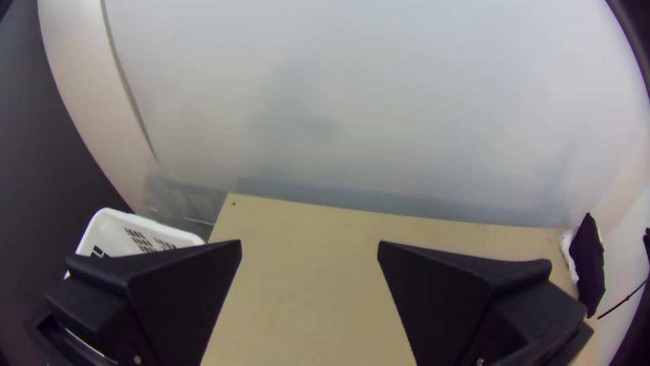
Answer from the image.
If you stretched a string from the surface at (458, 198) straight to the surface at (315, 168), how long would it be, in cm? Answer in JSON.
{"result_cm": 41.5}
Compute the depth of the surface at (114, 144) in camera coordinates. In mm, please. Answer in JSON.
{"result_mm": 683}
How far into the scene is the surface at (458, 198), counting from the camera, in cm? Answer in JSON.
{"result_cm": 56.2}
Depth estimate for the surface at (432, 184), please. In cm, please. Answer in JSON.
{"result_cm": 54.7}
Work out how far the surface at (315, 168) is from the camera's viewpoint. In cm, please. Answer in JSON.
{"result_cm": 57.8}
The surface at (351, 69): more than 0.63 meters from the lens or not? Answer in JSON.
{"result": false}
